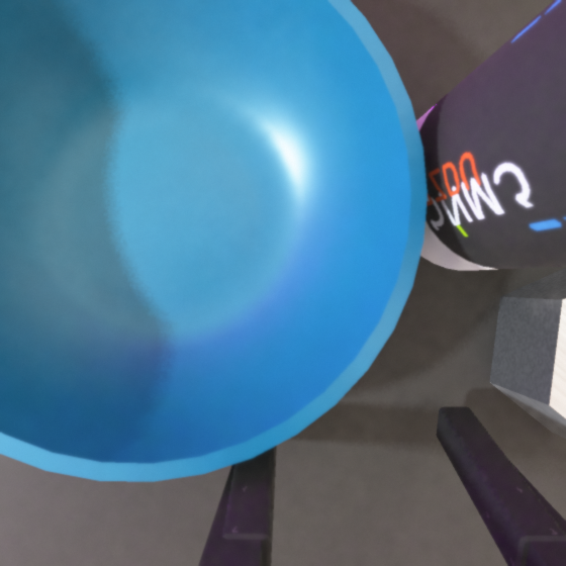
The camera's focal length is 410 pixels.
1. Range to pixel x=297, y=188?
9.4 cm
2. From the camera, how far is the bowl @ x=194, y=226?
9.3 cm
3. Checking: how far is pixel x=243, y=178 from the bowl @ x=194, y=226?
1.6 cm
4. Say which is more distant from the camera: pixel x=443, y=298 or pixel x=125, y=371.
pixel x=443, y=298
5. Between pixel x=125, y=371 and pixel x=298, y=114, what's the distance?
6.5 cm
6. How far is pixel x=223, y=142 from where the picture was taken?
9.4 cm
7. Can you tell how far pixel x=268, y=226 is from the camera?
9.5 cm
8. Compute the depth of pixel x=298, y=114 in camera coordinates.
8.9 cm
